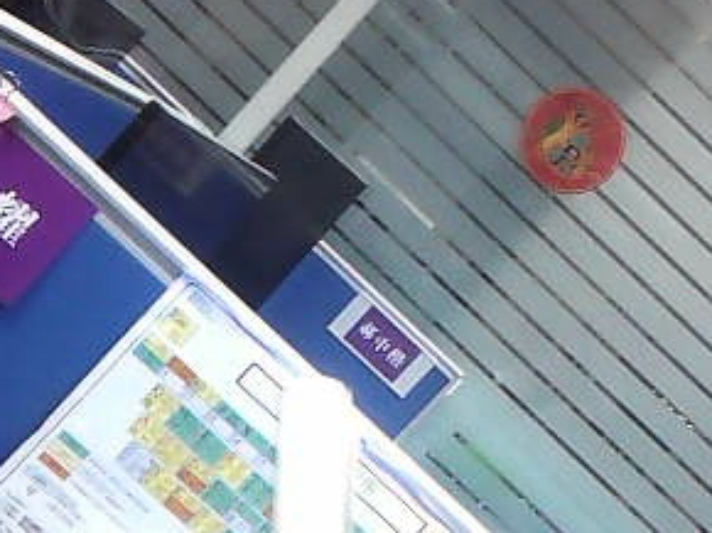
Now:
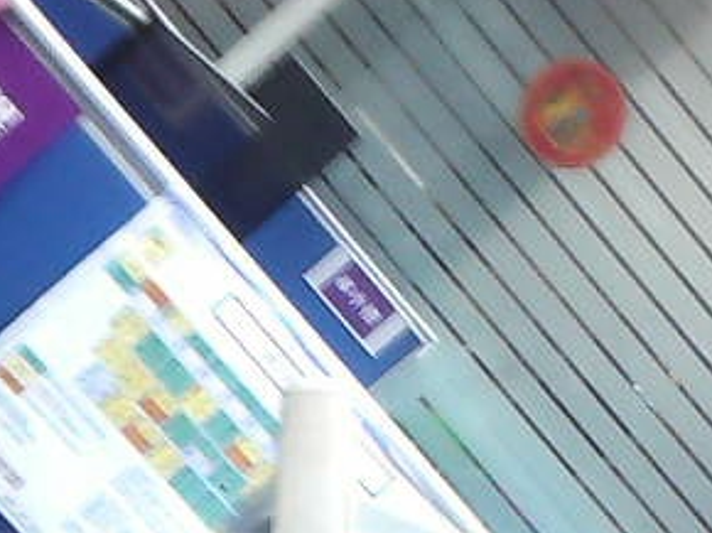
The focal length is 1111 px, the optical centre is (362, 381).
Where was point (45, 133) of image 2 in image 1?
[64, 233]
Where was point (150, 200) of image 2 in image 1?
[169, 284]
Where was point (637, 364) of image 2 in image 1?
[665, 378]
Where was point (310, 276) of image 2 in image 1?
[334, 327]
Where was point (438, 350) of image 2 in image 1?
[467, 385]
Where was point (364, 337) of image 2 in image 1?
[393, 380]
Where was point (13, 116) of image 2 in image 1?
[33, 220]
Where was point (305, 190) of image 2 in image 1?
[320, 244]
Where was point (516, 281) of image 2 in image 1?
[536, 309]
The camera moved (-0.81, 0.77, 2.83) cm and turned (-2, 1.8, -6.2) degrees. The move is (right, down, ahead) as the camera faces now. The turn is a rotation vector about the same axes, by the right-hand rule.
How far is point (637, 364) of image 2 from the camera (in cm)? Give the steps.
Match in image 1: (665, 378)
Lens distortion: small
Corrected for the turn = (665, 378) rotated by (2, -1.8, 6.2) degrees = (629, 370)
Parallax in x = 629 − 637 = -8 px, too small to triangulate
Depth by eye ≈ 185.5 cm
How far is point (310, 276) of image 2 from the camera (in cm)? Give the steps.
Match in image 1: (334, 327)
Lens distortion: small
Corrected for the turn = (334, 327) rotated by (2, -1.8, 6.2) degrees = (307, 283)
Parallax in y = 283 − 276 = 7 px, too small to triangulate
Depth by eye ≈ 178.8 cm
